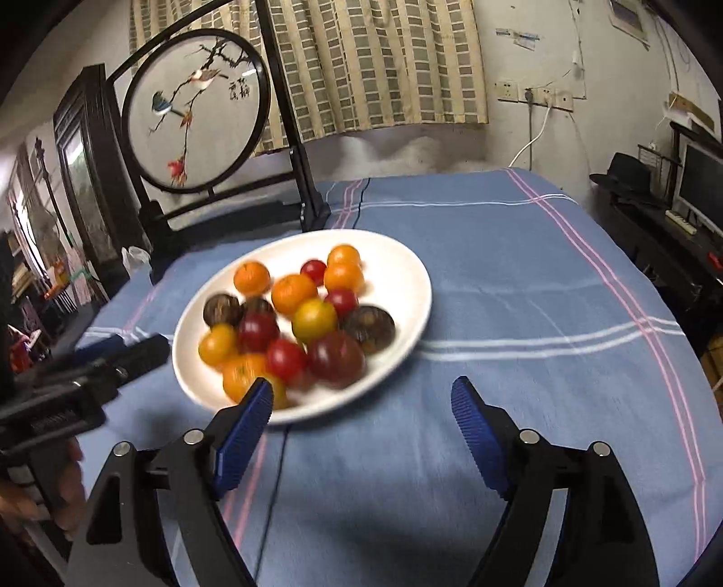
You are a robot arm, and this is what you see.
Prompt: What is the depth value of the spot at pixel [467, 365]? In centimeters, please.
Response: approximately 20.1 centimeters

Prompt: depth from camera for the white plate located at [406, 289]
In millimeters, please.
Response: approximately 255 millimeters

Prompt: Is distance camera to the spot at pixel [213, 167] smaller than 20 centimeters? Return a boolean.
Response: false

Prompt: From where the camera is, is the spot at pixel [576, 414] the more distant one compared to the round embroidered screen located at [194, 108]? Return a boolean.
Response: false

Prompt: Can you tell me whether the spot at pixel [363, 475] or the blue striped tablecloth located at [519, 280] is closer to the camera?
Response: the spot at pixel [363, 475]

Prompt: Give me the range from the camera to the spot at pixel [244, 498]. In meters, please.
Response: approximately 0.145 meters

